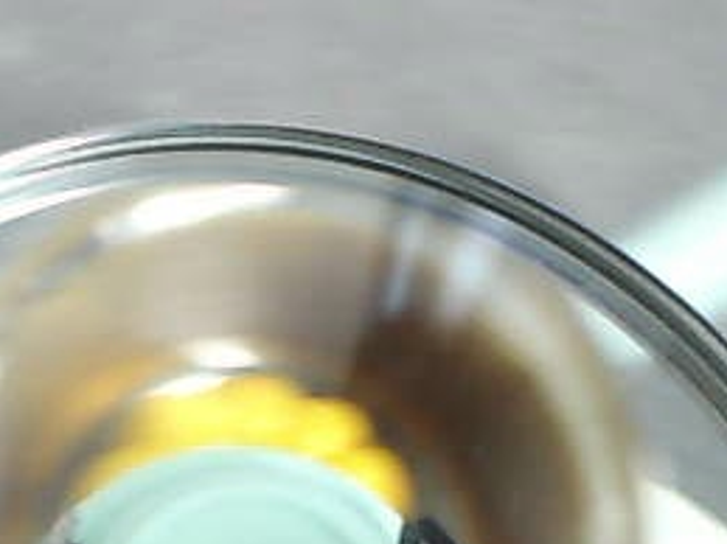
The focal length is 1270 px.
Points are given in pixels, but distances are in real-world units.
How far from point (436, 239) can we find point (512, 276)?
0.012 metres

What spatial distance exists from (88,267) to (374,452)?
0.167ft

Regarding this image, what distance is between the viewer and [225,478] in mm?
115

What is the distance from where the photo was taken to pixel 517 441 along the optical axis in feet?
0.590

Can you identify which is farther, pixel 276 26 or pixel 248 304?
pixel 276 26

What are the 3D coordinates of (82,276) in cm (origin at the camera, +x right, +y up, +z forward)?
(-4.0, -0.1, 17.7)

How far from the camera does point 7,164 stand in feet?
0.563

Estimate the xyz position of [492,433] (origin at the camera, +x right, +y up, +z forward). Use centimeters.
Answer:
(1.8, -2.3, 18.2)

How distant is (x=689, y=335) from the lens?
0.177m

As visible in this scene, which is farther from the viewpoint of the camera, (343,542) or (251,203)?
(251,203)

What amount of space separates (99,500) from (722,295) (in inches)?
9.57

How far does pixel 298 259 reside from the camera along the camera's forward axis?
0.609ft

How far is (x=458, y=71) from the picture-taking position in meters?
0.486

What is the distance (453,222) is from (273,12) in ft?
1.029

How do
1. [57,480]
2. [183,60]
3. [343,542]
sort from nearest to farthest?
[343,542]
[57,480]
[183,60]

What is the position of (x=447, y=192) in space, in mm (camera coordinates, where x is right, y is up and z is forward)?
(12, 12, 186)

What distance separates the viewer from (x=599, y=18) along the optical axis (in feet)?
1.665

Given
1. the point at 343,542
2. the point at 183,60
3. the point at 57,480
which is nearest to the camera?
the point at 343,542

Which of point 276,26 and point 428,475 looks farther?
point 276,26

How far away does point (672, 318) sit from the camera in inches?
7.01

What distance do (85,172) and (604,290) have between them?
0.243 ft

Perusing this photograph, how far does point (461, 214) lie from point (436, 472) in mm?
38

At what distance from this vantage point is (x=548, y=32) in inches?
19.71
